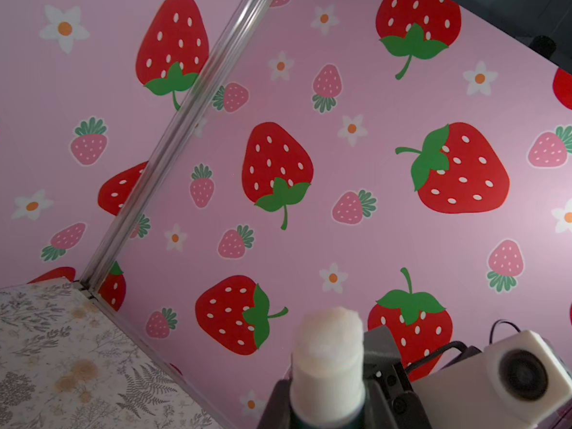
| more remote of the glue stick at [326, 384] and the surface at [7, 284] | surface at [7, 284] |
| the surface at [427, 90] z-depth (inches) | 23.5 |
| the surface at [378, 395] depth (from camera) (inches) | 3.2 |
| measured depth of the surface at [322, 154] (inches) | 26.5 |
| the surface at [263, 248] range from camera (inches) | 28.5 |
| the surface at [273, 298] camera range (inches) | 28.2 |
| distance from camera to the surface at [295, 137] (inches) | 27.4 |
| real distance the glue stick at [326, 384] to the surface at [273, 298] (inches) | 26.1 |
